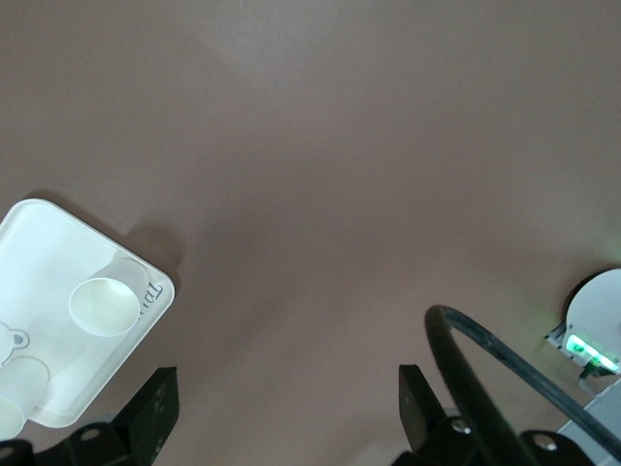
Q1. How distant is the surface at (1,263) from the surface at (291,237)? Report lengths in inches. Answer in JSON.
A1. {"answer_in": 14.6}

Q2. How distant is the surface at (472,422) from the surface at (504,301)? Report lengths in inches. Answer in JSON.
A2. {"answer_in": 23.0}

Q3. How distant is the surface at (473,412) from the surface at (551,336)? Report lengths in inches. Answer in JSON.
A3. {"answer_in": 26.7}

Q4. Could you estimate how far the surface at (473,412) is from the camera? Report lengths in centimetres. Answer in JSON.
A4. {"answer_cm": 9.1}

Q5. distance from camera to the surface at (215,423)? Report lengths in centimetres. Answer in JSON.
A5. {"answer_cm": 61.0}

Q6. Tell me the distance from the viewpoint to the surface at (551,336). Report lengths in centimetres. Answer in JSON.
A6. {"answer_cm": 64.1}

